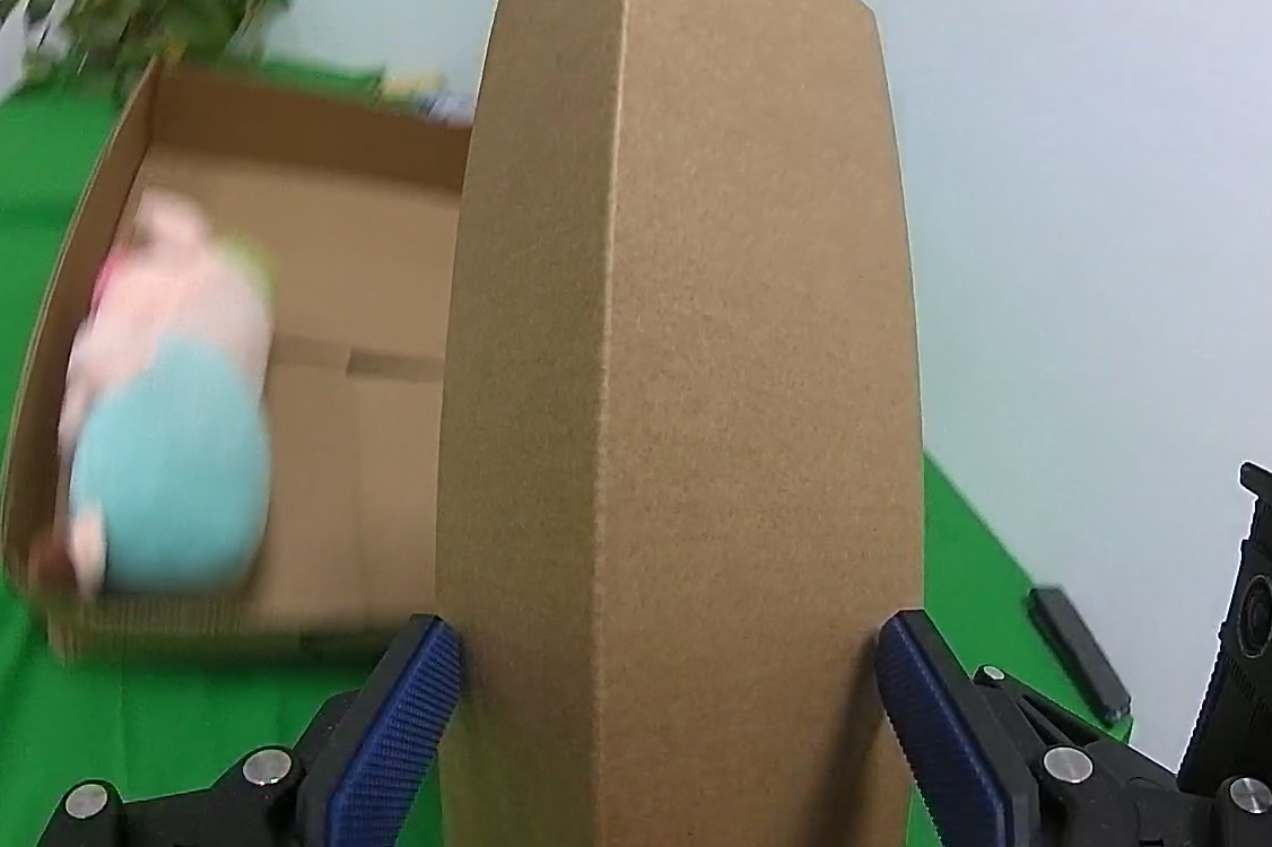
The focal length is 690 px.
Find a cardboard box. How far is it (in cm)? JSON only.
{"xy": [680, 438], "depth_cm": 9.7}
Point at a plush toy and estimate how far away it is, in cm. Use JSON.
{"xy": [165, 438], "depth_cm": 23.2}
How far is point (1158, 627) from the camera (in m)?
0.656
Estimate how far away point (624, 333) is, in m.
0.094
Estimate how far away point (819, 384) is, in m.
0.114
